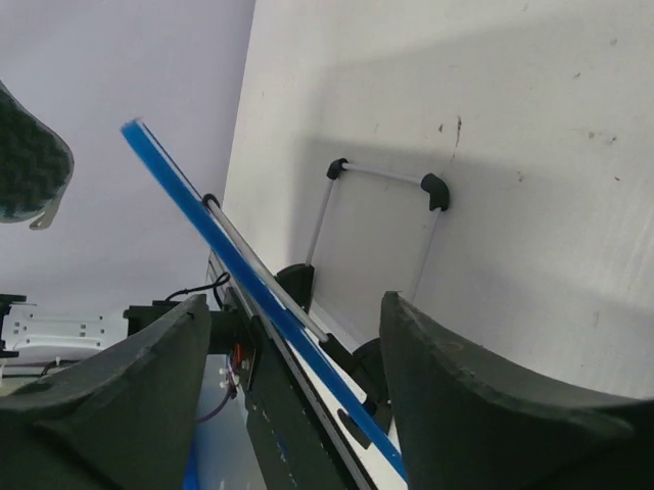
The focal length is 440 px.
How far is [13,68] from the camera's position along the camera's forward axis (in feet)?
2.257

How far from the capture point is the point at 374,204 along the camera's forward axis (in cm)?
33.1

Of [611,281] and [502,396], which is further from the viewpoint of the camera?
[611,281]

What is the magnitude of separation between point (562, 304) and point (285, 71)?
0.472 m

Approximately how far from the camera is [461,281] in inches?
9.55

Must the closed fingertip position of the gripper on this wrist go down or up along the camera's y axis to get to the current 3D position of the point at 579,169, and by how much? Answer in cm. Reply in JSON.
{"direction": "up", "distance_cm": 5.0}

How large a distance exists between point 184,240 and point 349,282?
59.4 centimetres

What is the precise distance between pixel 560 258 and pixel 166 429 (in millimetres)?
170

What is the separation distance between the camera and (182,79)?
780 mm

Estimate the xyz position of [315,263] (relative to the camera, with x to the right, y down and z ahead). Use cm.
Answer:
(-1.2, 1.8, 41.6)

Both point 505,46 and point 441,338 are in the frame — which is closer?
point 441,338

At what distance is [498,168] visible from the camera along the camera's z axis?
22.8cm

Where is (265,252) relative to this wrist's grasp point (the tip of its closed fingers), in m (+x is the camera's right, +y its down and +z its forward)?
(-0.068, -0.009, 0.410)

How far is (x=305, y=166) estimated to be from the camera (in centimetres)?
46.8

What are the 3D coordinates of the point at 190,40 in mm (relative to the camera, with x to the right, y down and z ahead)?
(-242, -363, 767)

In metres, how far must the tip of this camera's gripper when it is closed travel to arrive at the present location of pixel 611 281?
0.120

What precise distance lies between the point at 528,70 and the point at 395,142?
109 millimetres

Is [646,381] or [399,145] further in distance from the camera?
[399,145]

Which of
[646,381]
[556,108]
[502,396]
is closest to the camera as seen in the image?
[502,396]

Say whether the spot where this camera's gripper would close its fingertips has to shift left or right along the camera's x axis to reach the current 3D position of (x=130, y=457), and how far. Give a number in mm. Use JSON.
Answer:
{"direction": "left", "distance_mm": 23}

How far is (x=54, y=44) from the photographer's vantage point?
698 millimetres

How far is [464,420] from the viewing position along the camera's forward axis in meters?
0.072

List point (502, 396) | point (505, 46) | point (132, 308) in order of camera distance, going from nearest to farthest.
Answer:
point (502, 396)
point (505, 46)
point (132, 308)

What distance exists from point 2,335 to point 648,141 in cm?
71.5

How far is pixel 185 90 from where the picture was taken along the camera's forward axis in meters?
0.787

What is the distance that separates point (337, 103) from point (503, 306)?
263 millimetres

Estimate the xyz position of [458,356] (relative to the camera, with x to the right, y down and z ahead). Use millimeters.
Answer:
(27, 23, 91)
